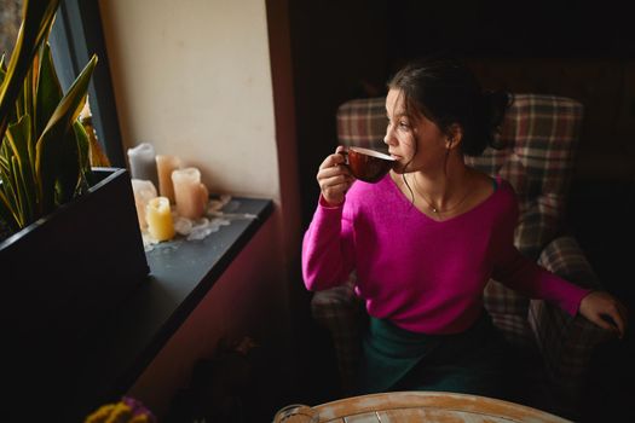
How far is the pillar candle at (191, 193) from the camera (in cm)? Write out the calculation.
Opposite edges: (186, 167), (195, 219)
Actual span ≈ 14.8 cm
Span in pixels = √((195 - 186)² + (219 - 167)²) = 53 px
Focal length ≈ 510 px
Depth = focal length × actual span / span in pixels = 510 × 14.8 / 53 = 142.4 cm
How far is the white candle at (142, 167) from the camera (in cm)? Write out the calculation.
Opposite edges: (129, 148), (157, 187)
Actual span ≈ 13.2 cm
Span in pixels = √((157 - 129)² + (187 - 148)²) = 48 px
Depth = focal length × actual span / span in pixels = 510 × 13.2 / 48 = 140.2 cm
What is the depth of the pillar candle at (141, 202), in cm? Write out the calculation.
Opposite edges: (136, 179), (146, 231)
Actual span ≈ 14.2 cm
Span in pixels = √((146 - 136)² + (231 - 179)²) = 53 px
Depth = focal length × actual span / span in pixels = 510 × 14.2 / 53 = 136.6 cm
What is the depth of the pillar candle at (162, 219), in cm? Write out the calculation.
Opposite edges: (156, 197), (163, 241)
Actual span ≈ 11.7 cm
Span in pixels = √((163 - 156)² + (241 - 197)²) = 45 px
Depth = focal length × actual span / span in pixels = 510 × 11.7 / 45 = 132.6 cm
